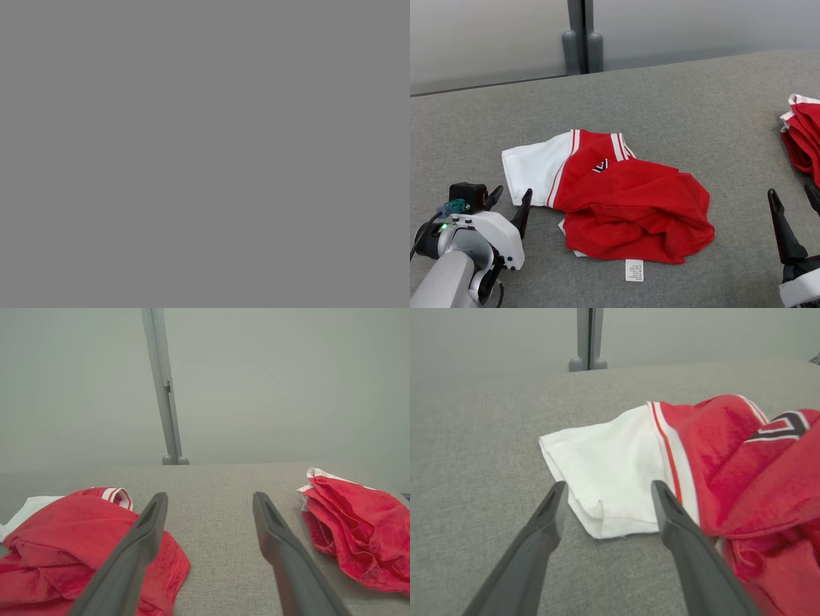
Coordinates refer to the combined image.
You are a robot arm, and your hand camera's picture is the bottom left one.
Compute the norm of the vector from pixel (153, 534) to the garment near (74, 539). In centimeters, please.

16.5 cm

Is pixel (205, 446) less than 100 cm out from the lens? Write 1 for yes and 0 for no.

1

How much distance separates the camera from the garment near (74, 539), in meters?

0.196 m

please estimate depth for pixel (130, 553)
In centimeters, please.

6.8 cm

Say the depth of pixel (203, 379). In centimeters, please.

67.0 cm

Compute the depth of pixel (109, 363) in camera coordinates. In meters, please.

0.679 m

